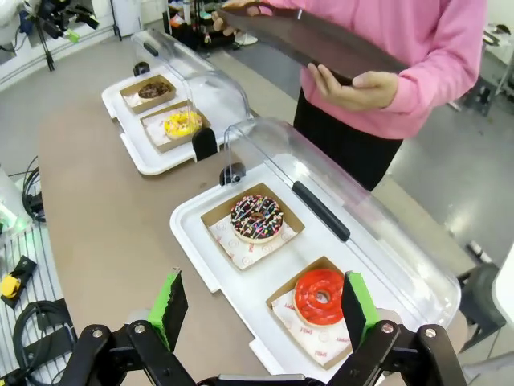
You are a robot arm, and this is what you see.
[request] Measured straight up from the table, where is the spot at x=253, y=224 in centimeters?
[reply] It's 4.1 cm up.
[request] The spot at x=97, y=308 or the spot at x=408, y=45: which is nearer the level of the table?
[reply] It's the spot at x=97, y=308.
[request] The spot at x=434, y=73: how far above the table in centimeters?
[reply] Its height is 26.9 cm.
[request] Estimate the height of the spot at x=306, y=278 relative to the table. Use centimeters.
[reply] It's 3.1 cm up.
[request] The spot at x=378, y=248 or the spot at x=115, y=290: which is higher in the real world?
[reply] The spot at x=378, y=248 is higher.
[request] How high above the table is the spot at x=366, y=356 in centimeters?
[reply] It's 37.5 cm up.
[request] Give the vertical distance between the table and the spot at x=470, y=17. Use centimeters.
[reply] Its height is 38.1 cm.
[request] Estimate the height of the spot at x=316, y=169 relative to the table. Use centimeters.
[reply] It's 17.9 cm up.
